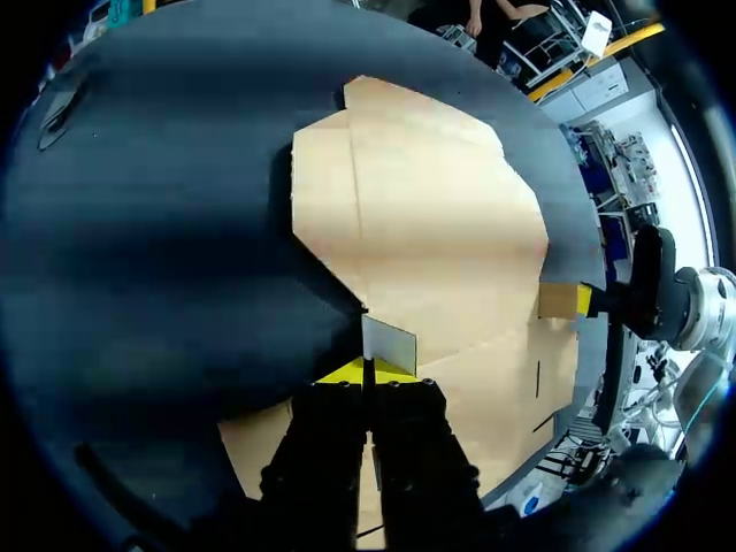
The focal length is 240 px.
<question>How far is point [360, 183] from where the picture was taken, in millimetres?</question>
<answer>136 mm</answer>
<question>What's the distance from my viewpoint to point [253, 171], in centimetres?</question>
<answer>11.5 cm</answer>
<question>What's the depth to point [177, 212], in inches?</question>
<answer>3.7 in</answer>
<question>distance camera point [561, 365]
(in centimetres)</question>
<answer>21.6 cm</answer>
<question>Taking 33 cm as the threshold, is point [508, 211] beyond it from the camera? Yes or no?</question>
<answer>no</answer>
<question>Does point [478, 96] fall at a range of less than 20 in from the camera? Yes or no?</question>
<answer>yes</answer>
